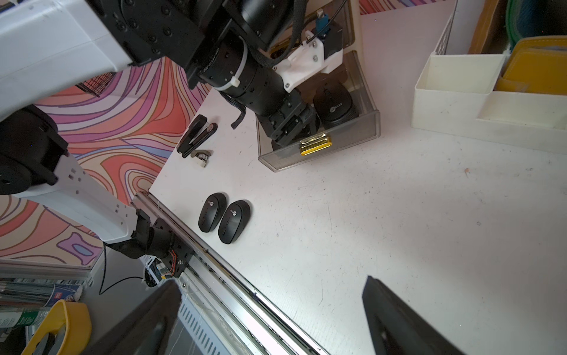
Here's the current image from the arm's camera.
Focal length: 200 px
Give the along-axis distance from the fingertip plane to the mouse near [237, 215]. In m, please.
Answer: About 0.298 metres along the axis.
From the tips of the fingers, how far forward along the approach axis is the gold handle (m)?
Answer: Still 0.248 metres.
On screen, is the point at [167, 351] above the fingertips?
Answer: No.
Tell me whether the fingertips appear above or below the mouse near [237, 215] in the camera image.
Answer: The fingertips appear below the mouse near [237, 215] in the camera image.
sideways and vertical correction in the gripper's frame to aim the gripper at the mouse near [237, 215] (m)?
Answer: You'd move 0.085 metres left and 0.182 metres down.
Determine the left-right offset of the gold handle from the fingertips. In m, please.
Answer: 0.068 metres right, roughly.
